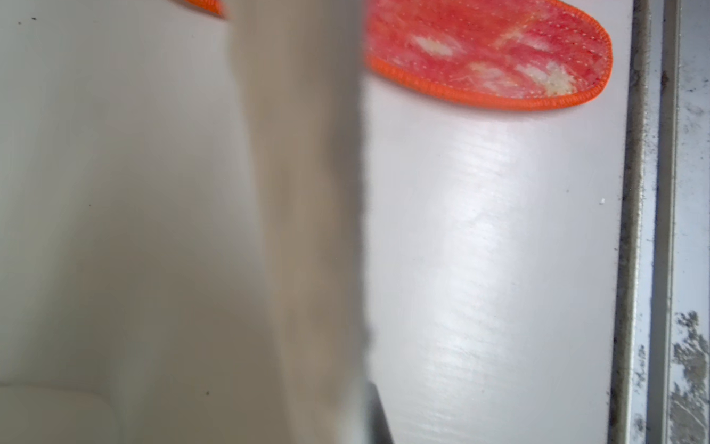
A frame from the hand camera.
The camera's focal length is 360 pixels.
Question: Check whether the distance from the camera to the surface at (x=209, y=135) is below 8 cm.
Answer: No

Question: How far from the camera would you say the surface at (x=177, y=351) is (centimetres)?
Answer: Approximately 15.3 cm

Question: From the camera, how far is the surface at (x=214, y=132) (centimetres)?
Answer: Approximately 16.8 cm

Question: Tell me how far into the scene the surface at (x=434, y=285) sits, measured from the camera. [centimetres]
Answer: Approximately 16.8 cm

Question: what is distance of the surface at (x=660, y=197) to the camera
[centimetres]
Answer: Approximately 18.5 cm

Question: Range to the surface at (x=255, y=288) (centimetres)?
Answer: Approximately 16.0 cm

